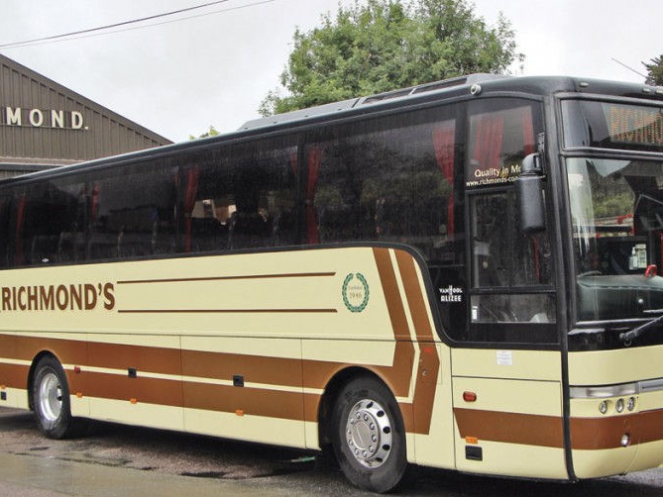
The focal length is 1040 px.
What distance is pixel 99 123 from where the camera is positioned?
21.3 metres

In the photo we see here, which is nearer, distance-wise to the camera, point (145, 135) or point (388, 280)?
point (388, 280)

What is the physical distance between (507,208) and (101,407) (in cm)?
709

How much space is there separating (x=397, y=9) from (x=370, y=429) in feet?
138

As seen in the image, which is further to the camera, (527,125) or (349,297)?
(349,297)

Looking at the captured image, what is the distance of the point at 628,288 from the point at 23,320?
9508 mm

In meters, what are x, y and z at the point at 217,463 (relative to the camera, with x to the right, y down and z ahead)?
(-1.27, 2.41, 11.60)

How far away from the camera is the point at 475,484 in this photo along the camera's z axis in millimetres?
9849

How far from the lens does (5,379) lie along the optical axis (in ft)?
49.8

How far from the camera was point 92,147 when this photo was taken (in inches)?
834

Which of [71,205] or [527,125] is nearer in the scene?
[527,125]

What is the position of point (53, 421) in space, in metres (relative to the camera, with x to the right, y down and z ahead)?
(-3.79, 2.36, 14.27)

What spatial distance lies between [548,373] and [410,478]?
2.18 metres

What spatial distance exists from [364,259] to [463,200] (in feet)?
4.11

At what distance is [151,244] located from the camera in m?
12.1

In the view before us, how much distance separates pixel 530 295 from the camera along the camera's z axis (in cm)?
789

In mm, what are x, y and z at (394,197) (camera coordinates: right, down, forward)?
(560, -450, 9122)

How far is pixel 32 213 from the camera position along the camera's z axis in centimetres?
1440

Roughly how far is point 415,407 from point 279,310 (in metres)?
2.03

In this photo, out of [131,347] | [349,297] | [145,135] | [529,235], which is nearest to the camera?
[529,235]

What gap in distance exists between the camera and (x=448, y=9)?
155 feet

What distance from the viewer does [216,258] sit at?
11.1 m

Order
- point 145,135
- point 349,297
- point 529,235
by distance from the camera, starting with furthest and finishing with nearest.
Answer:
point 145,135 > point 349,297 > point 529,235
